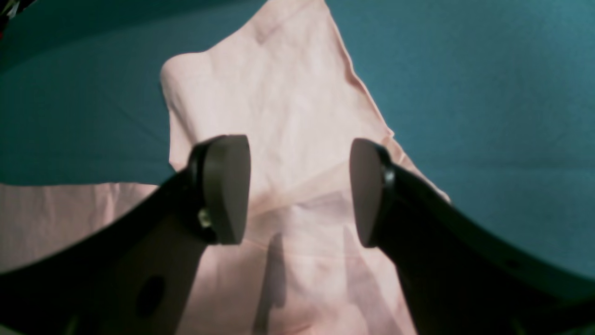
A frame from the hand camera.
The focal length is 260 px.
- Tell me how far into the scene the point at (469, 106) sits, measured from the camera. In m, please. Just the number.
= 0.178
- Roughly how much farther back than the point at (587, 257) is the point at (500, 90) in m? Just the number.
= 0.029
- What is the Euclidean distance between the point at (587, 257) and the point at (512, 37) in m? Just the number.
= 0.150
